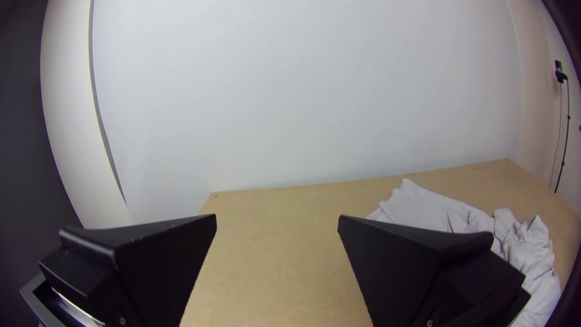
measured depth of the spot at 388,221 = 373 mm
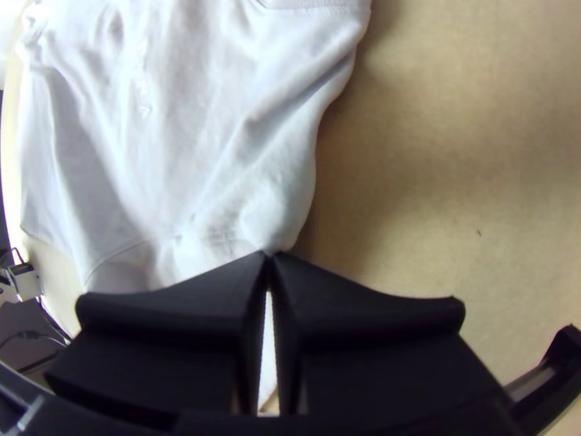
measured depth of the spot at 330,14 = 108 mm
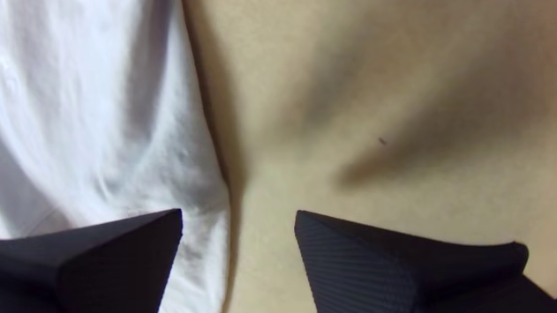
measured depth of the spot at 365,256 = 61 mm
